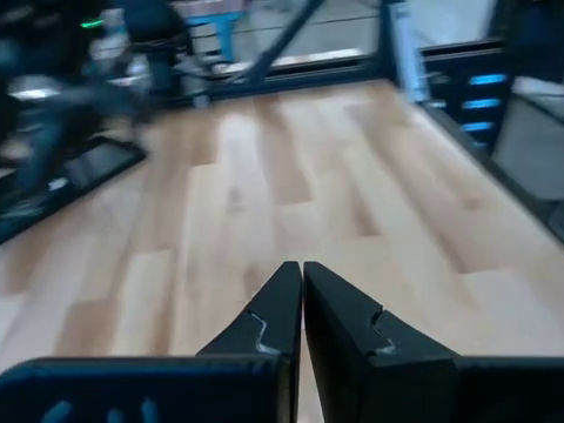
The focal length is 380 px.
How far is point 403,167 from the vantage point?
428mm

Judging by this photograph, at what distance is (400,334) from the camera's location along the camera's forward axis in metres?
0.065

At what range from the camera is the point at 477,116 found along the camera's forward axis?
2.263ft

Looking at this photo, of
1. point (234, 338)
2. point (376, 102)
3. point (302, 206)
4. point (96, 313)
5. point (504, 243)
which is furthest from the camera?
point (376, 102)

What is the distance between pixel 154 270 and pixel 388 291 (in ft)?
0.646

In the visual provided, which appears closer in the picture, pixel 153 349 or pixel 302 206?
pixel 153 349

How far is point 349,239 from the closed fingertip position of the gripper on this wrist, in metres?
0.240

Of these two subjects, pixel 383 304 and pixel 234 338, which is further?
pixel 383 304

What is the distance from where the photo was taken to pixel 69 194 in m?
0.420

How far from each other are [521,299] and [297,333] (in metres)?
0.279

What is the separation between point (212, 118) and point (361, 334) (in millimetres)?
548

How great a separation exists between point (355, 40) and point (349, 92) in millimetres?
3220

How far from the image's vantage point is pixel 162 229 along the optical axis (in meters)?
0.374

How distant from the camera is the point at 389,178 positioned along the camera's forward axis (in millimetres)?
416

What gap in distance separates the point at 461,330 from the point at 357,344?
0.238 m

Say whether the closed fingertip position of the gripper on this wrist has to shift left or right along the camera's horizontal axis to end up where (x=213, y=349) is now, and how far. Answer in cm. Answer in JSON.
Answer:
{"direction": "left", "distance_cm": 1.8}

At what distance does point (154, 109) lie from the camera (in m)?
0.616

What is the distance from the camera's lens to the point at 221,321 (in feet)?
0.930

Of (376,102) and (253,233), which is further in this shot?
(376,102)

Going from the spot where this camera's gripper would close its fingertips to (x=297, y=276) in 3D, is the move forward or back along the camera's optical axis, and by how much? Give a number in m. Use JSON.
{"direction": "back", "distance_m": 0.018}

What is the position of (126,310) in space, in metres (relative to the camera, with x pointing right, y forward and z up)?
(-0.123, 0.296, -0.079)

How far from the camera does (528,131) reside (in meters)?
2.188

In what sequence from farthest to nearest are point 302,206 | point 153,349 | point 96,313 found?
1. point 302,206
2. point 96,313
3. point 153,349

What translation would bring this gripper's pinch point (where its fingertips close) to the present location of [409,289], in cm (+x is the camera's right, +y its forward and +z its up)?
(9.1, 18.6, -4.0)

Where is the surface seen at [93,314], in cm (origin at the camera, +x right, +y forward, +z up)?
(-15.0, 29.5, -8.1)

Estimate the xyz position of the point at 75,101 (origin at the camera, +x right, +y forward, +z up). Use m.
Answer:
(-0.161, 0.292, 0.086)

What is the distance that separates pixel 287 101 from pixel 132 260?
36.8cm
